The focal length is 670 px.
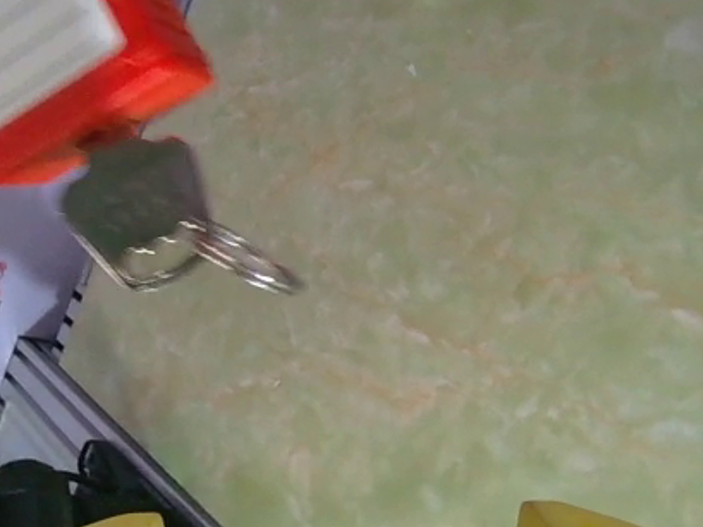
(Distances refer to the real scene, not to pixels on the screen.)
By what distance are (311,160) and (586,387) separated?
265 millimetres

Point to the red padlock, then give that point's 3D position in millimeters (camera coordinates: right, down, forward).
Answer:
[31,11], at (-47, -37, 97)

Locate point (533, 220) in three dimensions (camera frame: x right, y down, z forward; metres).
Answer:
(0.104, -0.024, 0.389)

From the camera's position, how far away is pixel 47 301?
75.5 centimetres

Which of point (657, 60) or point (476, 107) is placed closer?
point (657, 60)

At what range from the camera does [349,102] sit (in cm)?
50.2

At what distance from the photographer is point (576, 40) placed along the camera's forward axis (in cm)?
39.8

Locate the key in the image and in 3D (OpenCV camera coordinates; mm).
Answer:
[131,213], at (-36, -8, 107)

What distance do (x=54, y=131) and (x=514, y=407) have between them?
0.318 metres

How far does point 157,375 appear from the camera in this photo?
57.3 cm

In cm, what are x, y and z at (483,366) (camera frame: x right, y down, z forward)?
(7.6, 6.0, 38.7)

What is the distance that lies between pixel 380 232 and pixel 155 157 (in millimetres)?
352

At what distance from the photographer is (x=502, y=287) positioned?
0.391m

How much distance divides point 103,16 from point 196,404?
0.470 metres

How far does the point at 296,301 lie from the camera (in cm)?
49.0

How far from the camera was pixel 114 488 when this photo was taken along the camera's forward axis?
55.0 cm

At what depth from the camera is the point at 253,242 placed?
0.533 meters

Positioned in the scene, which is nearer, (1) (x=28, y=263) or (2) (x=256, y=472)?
(2) (x=256, y=472)

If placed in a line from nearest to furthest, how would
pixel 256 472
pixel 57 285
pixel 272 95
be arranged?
1. pixel 256 472
2. pixel 272 95
3. pixel 57 285
